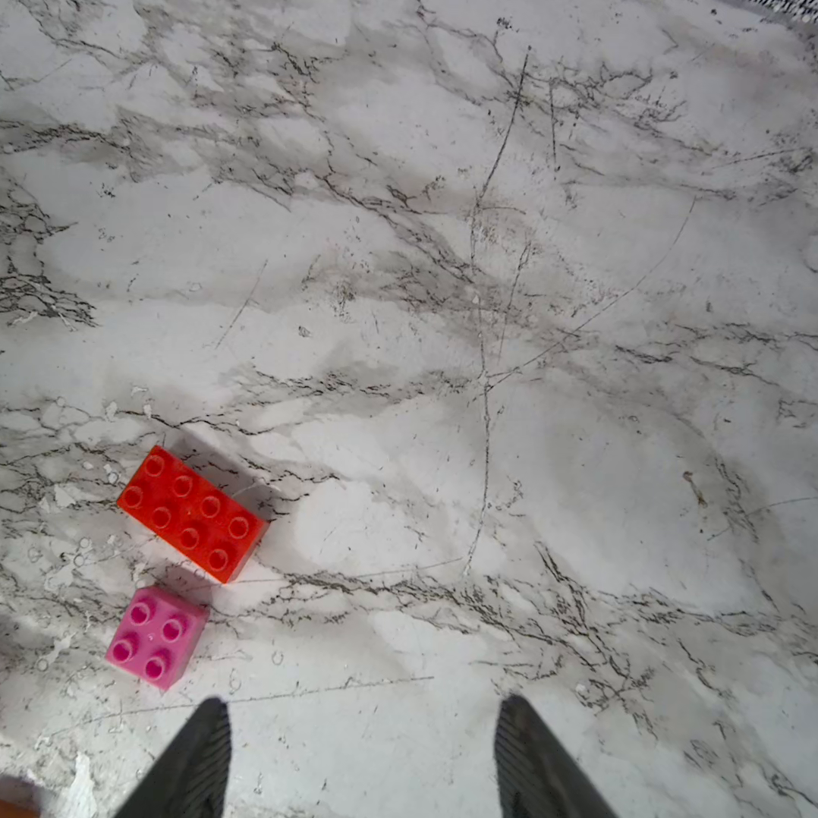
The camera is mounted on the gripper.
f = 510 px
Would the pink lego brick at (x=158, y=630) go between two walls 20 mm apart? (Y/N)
N
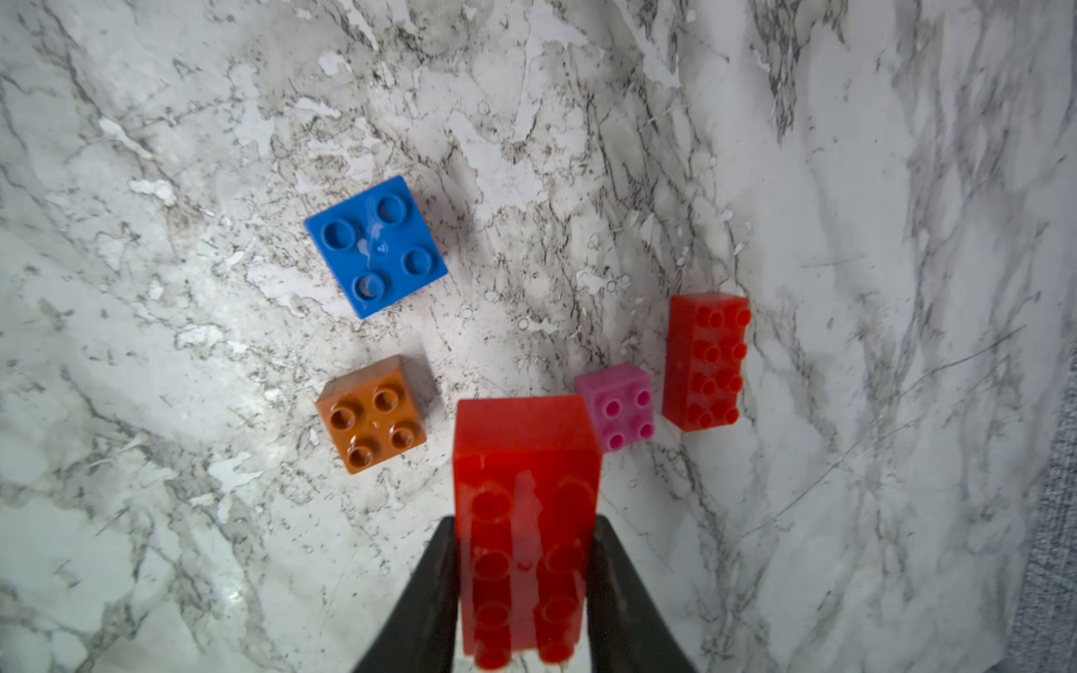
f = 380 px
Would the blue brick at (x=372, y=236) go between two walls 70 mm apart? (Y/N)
Y
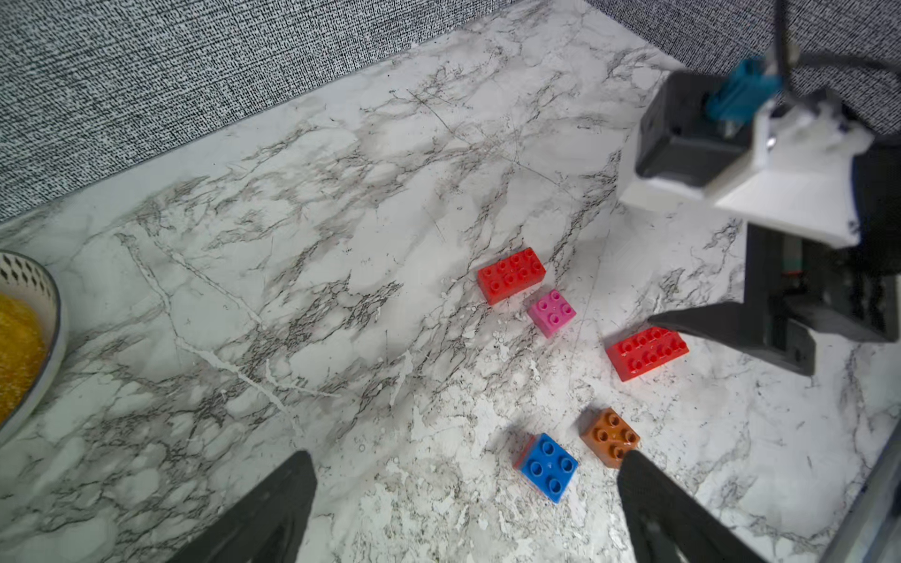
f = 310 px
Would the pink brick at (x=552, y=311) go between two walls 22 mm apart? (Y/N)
N
